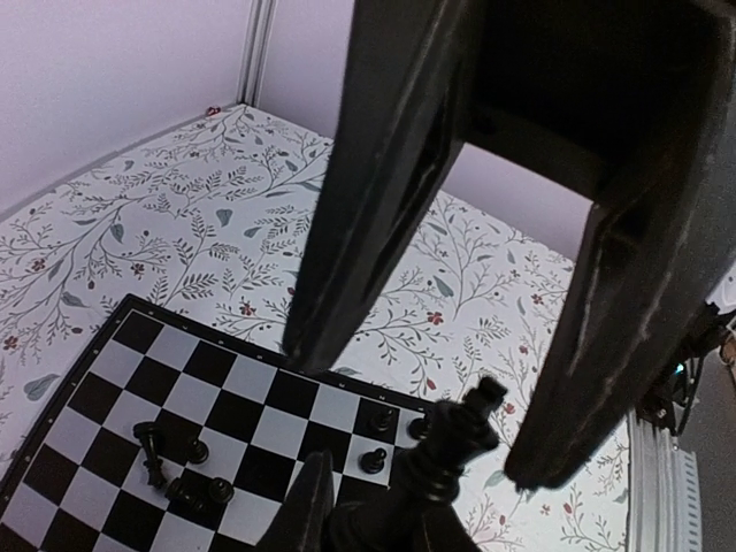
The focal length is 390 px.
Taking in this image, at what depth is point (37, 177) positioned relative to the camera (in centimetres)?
35.6

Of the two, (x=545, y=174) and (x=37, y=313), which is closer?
(x=545, y=174)

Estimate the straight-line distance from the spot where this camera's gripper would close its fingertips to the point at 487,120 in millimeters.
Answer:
97

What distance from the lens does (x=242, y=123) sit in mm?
579

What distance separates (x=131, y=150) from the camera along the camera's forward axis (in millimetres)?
450

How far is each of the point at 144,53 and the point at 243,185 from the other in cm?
24.7

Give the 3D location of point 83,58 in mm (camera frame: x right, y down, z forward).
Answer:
(-335, -253, 336)

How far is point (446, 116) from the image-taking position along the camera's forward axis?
7.8cm

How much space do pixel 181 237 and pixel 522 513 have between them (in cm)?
40.0

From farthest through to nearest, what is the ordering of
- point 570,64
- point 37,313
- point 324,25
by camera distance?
point 324,25
point 37,313
point 570,64

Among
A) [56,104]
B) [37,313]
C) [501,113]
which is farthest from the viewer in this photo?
[56,104]

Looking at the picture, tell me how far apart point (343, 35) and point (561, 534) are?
0.711 meters

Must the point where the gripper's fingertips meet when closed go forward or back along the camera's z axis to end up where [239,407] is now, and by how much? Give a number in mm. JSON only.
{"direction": "forward", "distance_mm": 153}

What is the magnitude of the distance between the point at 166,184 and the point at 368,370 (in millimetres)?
319

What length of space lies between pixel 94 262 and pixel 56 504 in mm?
224

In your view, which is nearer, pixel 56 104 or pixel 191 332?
pixel 191 332

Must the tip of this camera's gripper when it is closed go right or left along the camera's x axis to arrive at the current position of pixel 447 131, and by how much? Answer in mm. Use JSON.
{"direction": "right", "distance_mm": 18}

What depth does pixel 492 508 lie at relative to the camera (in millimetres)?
252

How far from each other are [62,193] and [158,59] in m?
0.237

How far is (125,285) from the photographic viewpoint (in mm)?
304

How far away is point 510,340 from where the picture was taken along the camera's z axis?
1.286ft

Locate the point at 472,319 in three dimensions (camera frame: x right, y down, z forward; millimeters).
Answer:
(113, 51, 401)

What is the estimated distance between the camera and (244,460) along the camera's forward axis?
0.221 meters

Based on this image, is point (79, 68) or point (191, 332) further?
point (79, 68)

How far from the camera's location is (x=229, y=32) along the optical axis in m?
0.548

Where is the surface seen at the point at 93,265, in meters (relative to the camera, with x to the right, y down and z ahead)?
(-0.253, -0.005, 0.307)

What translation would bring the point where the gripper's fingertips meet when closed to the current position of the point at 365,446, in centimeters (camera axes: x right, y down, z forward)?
(0.0, 6.9, 15.8)
